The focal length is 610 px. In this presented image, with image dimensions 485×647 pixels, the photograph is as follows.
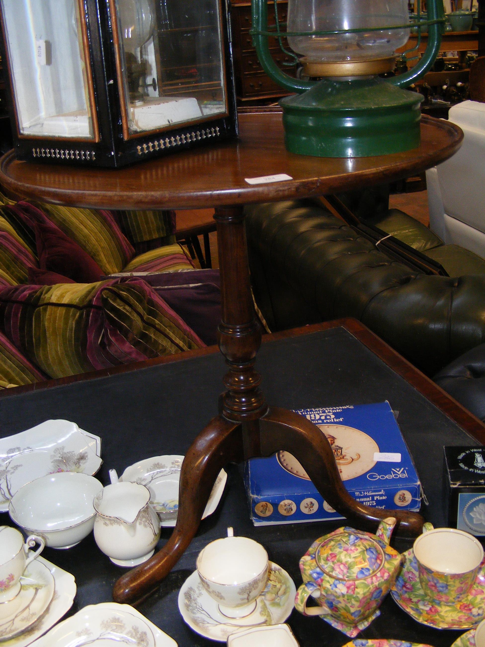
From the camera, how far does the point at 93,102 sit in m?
0.64

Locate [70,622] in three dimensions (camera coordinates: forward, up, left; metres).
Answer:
(0.71, -0.35, 0.20)

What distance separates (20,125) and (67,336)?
23.3 inches

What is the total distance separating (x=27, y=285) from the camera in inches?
51.8

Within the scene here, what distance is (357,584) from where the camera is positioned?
672mm

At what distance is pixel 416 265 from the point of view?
2.18m

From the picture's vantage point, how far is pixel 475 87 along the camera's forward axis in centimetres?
420

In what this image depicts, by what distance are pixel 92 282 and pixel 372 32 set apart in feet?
4.47

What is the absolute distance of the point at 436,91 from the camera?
537 centimetres

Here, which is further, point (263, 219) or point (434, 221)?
point (434, 221)

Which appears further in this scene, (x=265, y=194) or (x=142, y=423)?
(x=142, y=423)

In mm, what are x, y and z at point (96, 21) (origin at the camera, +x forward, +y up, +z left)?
(608, 302, 146)

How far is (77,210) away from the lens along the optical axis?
224 centimetres

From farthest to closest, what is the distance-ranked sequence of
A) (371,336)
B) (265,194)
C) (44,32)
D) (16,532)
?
(371,336)
(16,532)
(44,32)
(265,194)

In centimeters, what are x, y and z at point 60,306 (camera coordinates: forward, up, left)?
(125, 3, 37)

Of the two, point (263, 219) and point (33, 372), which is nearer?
point (33, 372)

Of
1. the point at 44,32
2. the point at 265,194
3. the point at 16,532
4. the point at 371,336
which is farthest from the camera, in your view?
the point at 371,336

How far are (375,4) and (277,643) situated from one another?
2.36 feet

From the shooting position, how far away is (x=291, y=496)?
34.0 inches

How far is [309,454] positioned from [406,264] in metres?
1.51

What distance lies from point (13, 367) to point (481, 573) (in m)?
0.93

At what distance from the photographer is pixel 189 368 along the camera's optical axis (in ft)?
4.06

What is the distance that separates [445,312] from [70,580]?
33.5 inches
